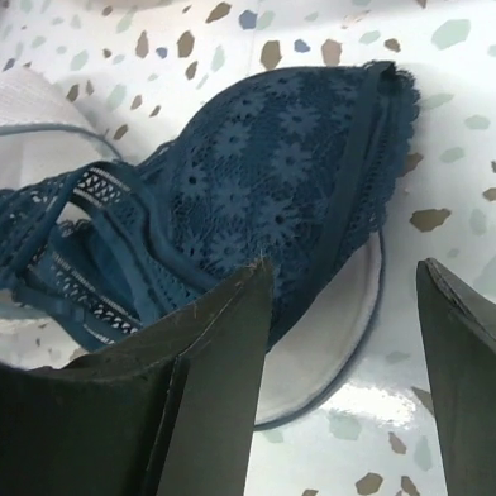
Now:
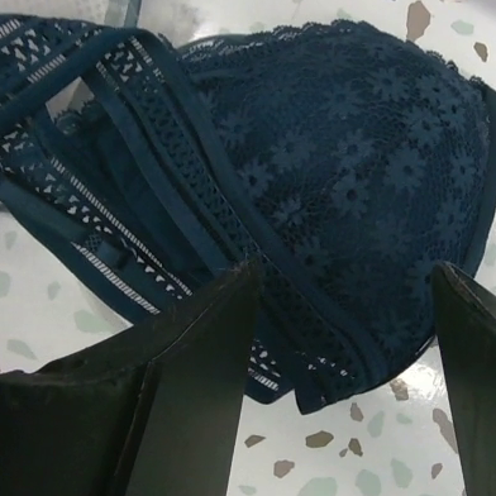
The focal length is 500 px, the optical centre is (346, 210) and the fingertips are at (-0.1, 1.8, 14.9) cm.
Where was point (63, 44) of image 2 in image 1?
[53, 190]
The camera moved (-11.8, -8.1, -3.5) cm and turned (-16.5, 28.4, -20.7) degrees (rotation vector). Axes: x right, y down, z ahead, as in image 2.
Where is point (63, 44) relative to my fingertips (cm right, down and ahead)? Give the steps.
In image 1: (53, 190)
Lens distortion: small
Corrected for the turn = (53, 190) rotated by (16.5, -28.4, 20.7) degrees = (-467, -297)
Shift in x = -467 - 63 = -530 px
Pixels from centre = -467 - 346 = -813 px
Depth = (focal length * move right - pixels from centre * move ahead) / shift = (500 * (-11.8) - (-813) * (-3.5)) / (-530) = (-5900 - 2845.5) / (-530) = -8745.5 / (-530) = 16.5 cm
Right of the camera: about -9.5 cm
Down from the camera: about -5.5 cm
From the fingertips = (right, down, depth) - fingertips = (-9.5, -5.5, 16.5) - (-0.1, 1.8, 14.9) = (-9.4, -7.3, 1.6) cm
Would closing now pinch that exact spot? no
